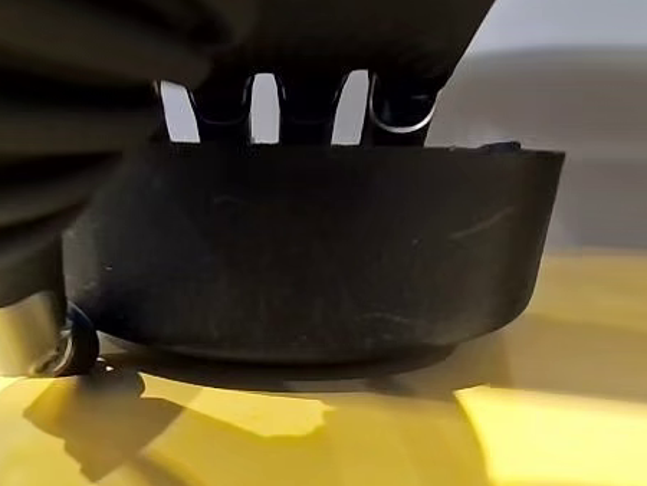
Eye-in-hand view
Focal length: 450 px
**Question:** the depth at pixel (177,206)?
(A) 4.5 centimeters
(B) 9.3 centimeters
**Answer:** B

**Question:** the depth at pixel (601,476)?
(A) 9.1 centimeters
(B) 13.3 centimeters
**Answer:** A

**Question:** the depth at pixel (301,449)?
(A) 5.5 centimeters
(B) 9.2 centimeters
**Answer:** B

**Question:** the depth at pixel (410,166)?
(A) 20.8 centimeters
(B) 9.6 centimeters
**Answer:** B

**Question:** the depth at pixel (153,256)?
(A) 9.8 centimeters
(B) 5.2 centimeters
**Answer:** A

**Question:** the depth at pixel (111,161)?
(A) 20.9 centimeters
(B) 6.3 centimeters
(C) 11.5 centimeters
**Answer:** B

